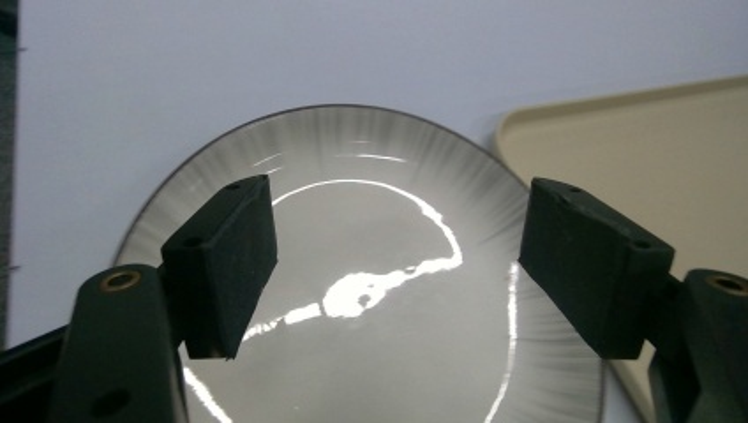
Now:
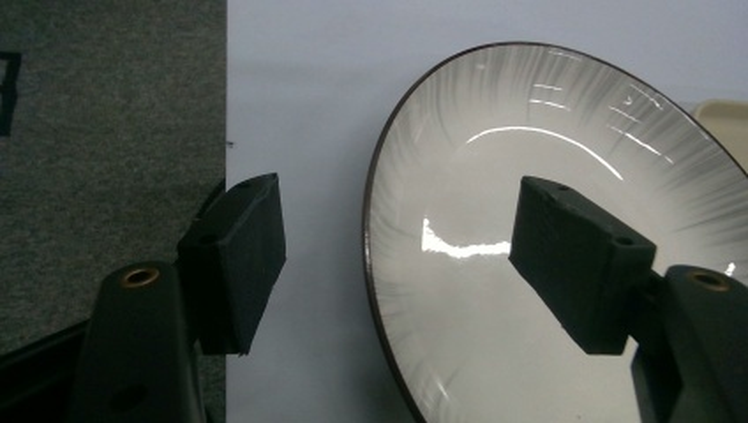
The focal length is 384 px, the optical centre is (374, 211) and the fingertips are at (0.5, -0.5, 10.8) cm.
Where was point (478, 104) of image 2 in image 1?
[265, 171]
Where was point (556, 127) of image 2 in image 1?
[354, 174]
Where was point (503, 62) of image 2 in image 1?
[275, 131]
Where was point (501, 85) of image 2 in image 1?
[284, 149]
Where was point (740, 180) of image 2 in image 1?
[517, 188]
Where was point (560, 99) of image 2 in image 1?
[349, 149]
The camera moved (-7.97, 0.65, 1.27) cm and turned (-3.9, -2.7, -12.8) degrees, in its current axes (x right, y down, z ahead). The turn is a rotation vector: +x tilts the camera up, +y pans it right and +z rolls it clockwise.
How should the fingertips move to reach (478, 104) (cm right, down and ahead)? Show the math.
In image 1: (265, 171)
Lens distortion: small
Corrected for the turn = (265, 171) rotated by (3.9, 2.7, 12.8) degrees = (297, 124)
Shift in x = 297 − 478 = -181 px
Pixels from centre = 297 − 374 = -77 px
Depth = (focal length × move right − pixels from centre × move ahead) ÷ shift = (384 × (-7.97) − (-77) × 1.27) ÷ (-181) = (-3060.48 − (-97.79)) ÷ (-181) = -2962.69 ÷ (-181) = 16.4 cm
Right of the camera = (x − centre x) × depth ÷ focal length = (478 − 374) × 16.4 ÷ 384 = 4.4 cm
Down from the camera = (y − centre y) × depth ÷ focal length = (104 − 211) × 16.4 ÷ 384 = -4.6 cm
Offset = (right, down, depth) − fingertips = (4.4, -4.6, 16.4) − (0.5, -0.5, 10.8) = (3.9, -4.1, 5.6) cm
Would closing now pinch that exact spot? no
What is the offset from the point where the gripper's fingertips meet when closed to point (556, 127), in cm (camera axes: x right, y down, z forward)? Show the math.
In image 1: (354, 174)
Lens distortion: small
Corrected for the turn = (354, 174) rotated by (3.9, 2.7, 12.8) degrees = (384, 146)
Shift in x = 384 − 556 = -172 px
Pixels from centre = 384 − 374 = 10 px
Depth = (focal length × move right − pixels from centre × move ahead) ÷ shift = (384 × (-7.97) − 10 × 1.27) ÷ (-172) = (-3060.48 − 12.7) ÷ (-172) = -3073.18 ÷ (-172) = 17.9 cm
Right of the camera = (x − centre x) × depth ÷ focal length = (556 − 374) × 17.9 ÷ 384 = 8.5 cm
Down from the camera = (y − centre y) × depth ÷ focal length = (127 − 211) × 17.9 ÷ 384 = -3.9 cm
Offset = (right, down, depth) − fingertips = (8.5, -3.9, 17.9) − (0.5, -0.5, 10.8) = (8.0, -3.4, 7.1) cm
Would closing now pinch that exact spot? no
